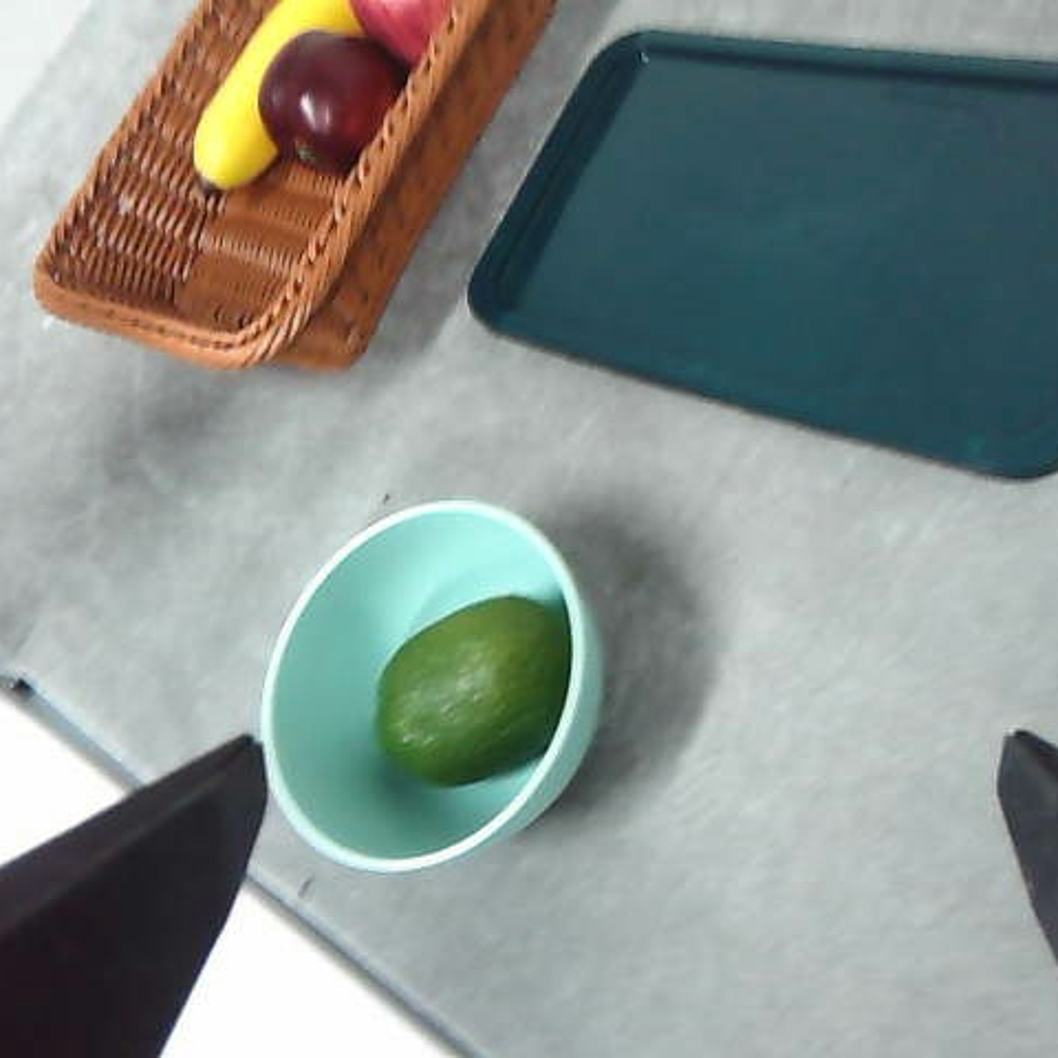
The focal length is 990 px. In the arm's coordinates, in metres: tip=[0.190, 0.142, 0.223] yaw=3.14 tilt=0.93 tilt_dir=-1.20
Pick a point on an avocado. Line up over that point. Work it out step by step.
Avocado: at (477, 691)
Where the gripper would land: (937, 922)
Error right in the image ≈ -0.129 m
Error up in the image ≈ 0.071 m
Image right, in the arm's axes = (cos(yaw), sin(yaw)) = (cos(3.14), sin(3.14)) = (-1.000, 0.002)
Image up, in the arm's axes = (-sin(yaw), cos(yaw)) = (-0.002, -1.000)
Move = error right × image right + error up × image up = -0.129 × (-1.000, 0.002) + 0.071 × (-0.002, -1.000) = (0.129, -0.071) m
Target = tip + move = (0.190, 0.142) + (0.129, -0.071) = (0.319, 0.071) m
Distance to move = √(0.129² + (-0.071)²) = 0.147 m
Lined up to begin with (within 0.02 m)? 0.147 ≥ 0.02, so no
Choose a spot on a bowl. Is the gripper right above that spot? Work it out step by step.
Bowl: at (340, 706)
Where the gripper would land: (937, 922)
Error right in the image ≈ -0.190 m
Error up in the image ≈ 0.075 m
Image right, in the arm's axes = (cos(yaw), sin(yaw)) = (cos(3.14), sin(3.14)) = (-1.000, 0.002)
Image up, in the arm's axes = (-sin(yaw), cos(yaw)) = (-0.002, -1.000)
Move = error right × image right + error up × image up = -0.190 × (-1.000, 0.002) + 0.075 × (-0.002, -1.000) = (0.190, -0.075) m
Target = tip + move = (0.190, 0.142) + (0.190, -0.075) = (0.380, 0.067) m
Distance to move = √(0.190² + (-0.075)²) = 0.204 m
Lined up (within 0.02 m)? 0.204 ≥ 0.02, so no
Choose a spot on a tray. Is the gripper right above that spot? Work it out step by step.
Tray: at (858, 232)
Where the gripper would land: (937, 922)
Error right in the image ≈ 0.006 m (measured parallel to the ground, though from here the point appears left of the landing spot)
Error up in the image ≈ 0.243 m
Image right, in the arm's axes = (cos(yaw), sin(yaw)) = (cos(3.14), sin(3.14)) = (-1.000, 0.002)
Image up, in the arm's axes = (-sin(yaw), cos(yaw)) = (-0.002, -1.000)
Move = error right × image right + error up × image up = 0.006 × (-1.000, 0.002) + 0.243 × (-0.002, -1.000) = (-0.006, -0.243) m
Target = tip + move = (0.190, 0.142) + (-0.006, -0.243) = (0.184, -0.101) m
Distance to move = √((-0.006)² + (-0.243)²) = 0.243 m
Lined up (within 0.02 m)? 0.243 ≥ 0.02, so no
